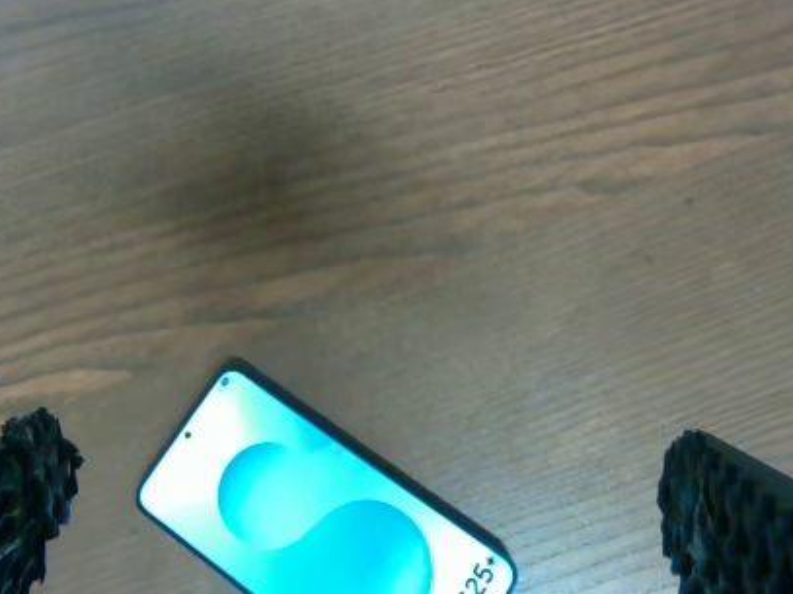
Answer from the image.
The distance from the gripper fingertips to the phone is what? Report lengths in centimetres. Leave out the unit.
20.0
